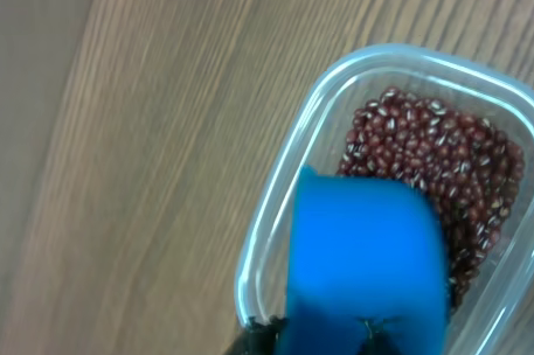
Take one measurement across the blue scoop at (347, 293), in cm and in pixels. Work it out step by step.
True size ≈ 4.8 cm
Opposite edges: (288, 282), (447, 313)
Size in pixels = √((447 − 288)² + (313 − 282)²) = 162 px
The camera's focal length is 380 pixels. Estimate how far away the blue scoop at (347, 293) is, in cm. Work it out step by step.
Depth = focal length × true size / size in pixels = 380 × 4.8 / 162 = 11.3 cm
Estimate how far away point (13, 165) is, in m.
0.370
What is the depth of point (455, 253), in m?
0.186
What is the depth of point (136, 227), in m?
0.313
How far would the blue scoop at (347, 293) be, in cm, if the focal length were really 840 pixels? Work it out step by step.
Depth = focal length × true size / size in pixels = 840 × 4.8 / 162 = 24.9 cm
